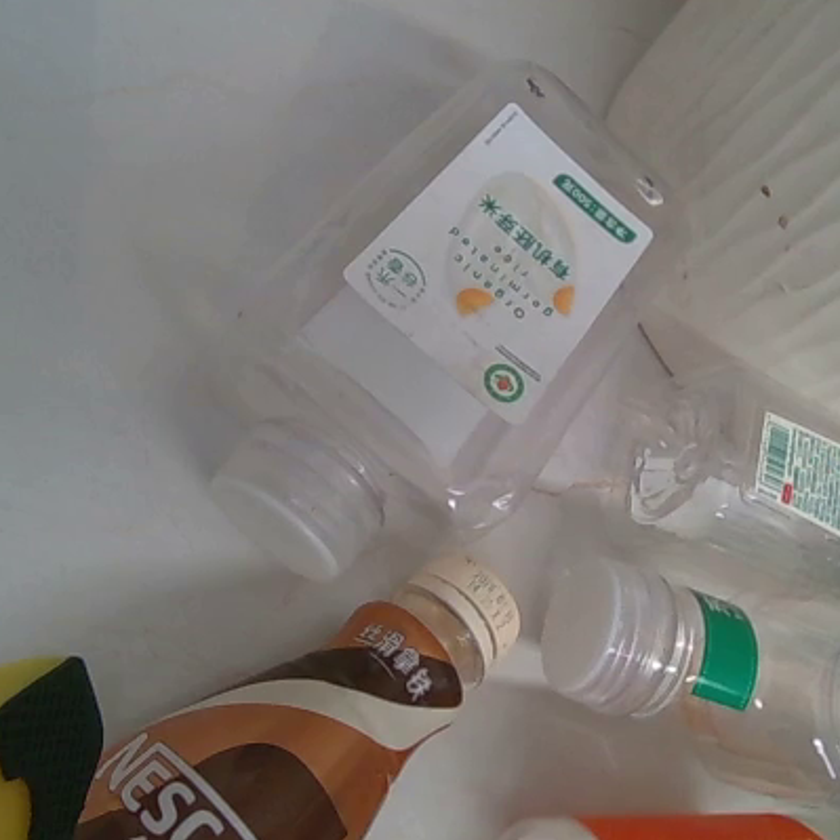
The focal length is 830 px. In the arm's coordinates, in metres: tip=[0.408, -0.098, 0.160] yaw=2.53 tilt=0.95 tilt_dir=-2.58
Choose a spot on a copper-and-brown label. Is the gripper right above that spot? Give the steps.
Copper-and-brown label: pixel (249, 794)
Where the gripper would land: (287, 718)
Error right in the image: about -0.008 m
Error up in the image: about -0.014 m
Image right, in the arm's axes = (cos(yaw), sin(yaw)) = (cos(2.53), sin(2.53)) = (-0.819, 0.574)
Image up, in the arm's axes = (-sin(yaw), cos(yaw)) = (-0.574, -0.819)
Move = error right * image right + error up * image up = -0.008 * (-0.819, 0.574) + (-0.014) * (-0.574, -0.819) = (0.015, 0.007) m
New position = tip + move = (0.408, -0.098) + (0.015, 0.007) = (0.423, -0.091) m
Length of the move = sqrt(0.015^2 + 0.007^2) = 0.017 m
Lined up (within 0.02 m)? 0.017 < 0.02, so yes
